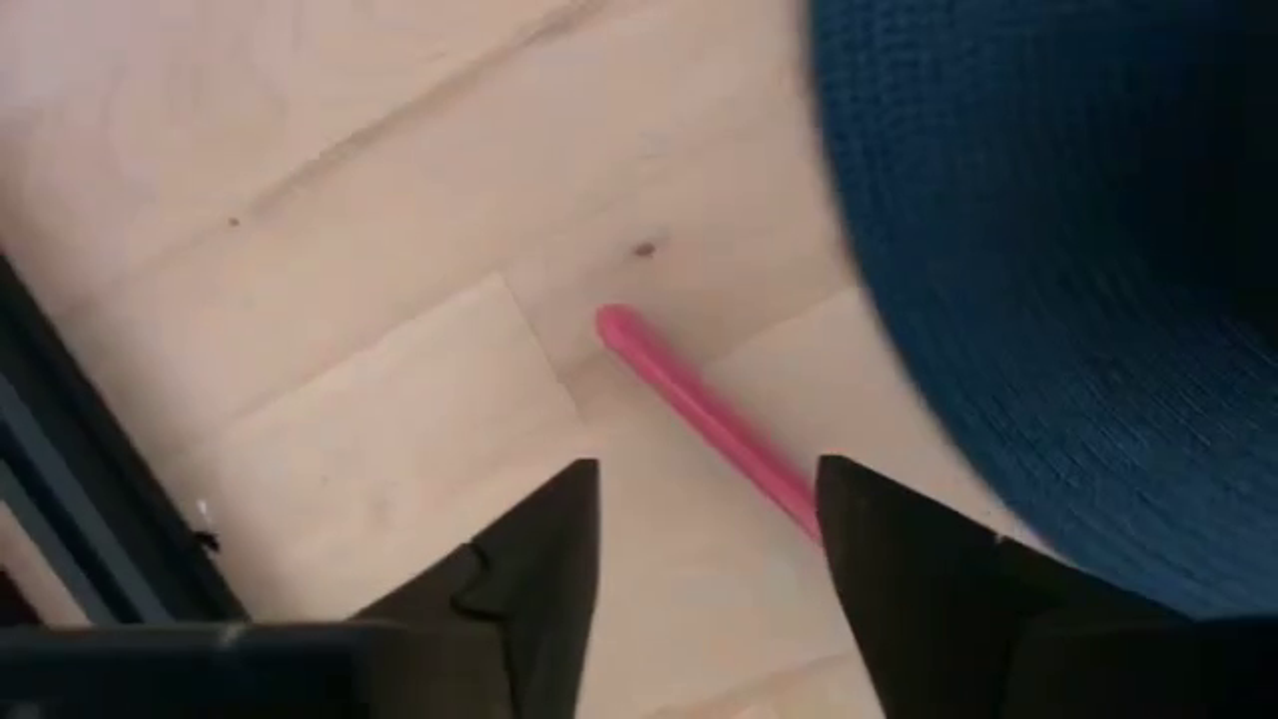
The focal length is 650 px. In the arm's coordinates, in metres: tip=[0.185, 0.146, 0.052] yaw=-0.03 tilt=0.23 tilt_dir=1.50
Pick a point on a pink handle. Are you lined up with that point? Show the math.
Pink handle: pixel (632, 340)
Going straight down, the gripper lands at: (682, 413)
Error right in the picture ≈ -0.013 m
Error up in the picture ≈ 0.019 m
Picture right, in the arm's axes = (cos(yaw), sin(yaw)) = (cos(-0.03), sin(-0.03)) = (1.000, -0.030)
Picture up, in the arm's axes = (-sin(yaw), cos(yaw)) = (0.030, 1.000)
Move = error right × picture right + error up × picture up = -0.013 × (1.000, -0.030) + 0.019 × (0.030, 1.000) = (-0.012, 0.019) m
Target = tip + move = (0.185, 0.146) + (-0.012, 0.019) = (0.173, 0.165) m
Length of the move = √((-0.012)² + 0.019²) = 0.022 m
Lined up (within 0.02 m)? 0.022 ≥ 0.02, so no
